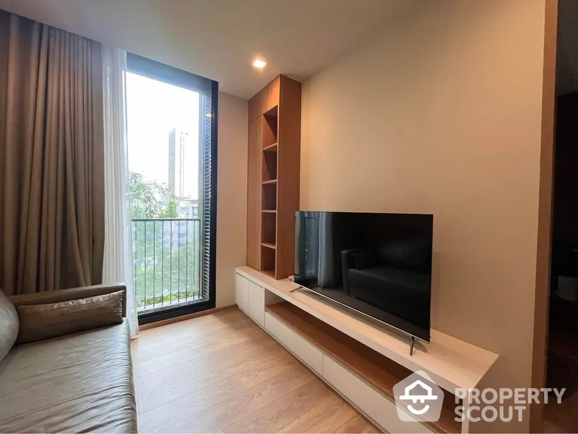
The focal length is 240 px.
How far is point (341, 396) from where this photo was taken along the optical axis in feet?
5.12

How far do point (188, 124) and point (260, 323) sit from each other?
2.40 m

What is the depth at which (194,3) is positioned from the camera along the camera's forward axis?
1.59 metres

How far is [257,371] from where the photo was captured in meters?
1.80

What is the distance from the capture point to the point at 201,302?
9.18 ft

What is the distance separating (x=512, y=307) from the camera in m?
1.20

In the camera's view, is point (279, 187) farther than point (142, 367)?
Yes

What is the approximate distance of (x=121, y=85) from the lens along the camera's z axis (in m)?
2.16

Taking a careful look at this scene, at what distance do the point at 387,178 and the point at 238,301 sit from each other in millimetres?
2186

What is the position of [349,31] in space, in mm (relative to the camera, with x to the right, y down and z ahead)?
(462, -1426, 1820)

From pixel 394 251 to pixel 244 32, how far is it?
77.3 inches

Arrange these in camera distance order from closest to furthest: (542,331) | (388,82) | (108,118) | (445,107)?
(542,331) → (445,107) → (388,82) → (108,118)

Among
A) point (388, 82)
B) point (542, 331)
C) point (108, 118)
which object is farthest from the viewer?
point (108, 118)

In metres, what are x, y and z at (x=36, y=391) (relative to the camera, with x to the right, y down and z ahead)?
(-1.12, 0.77, 1.05)

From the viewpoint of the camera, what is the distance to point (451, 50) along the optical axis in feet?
4.66

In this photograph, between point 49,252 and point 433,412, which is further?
point 49,252

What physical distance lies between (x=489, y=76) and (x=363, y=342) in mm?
1636

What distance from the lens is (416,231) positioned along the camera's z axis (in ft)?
4.34

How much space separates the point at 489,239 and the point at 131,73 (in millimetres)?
3269

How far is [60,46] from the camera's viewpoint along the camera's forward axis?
188cm

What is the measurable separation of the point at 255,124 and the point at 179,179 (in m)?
1.11

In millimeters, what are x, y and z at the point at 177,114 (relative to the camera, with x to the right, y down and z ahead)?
(-1281, -1174, 2727)

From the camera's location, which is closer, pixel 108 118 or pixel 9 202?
pixel 9 202
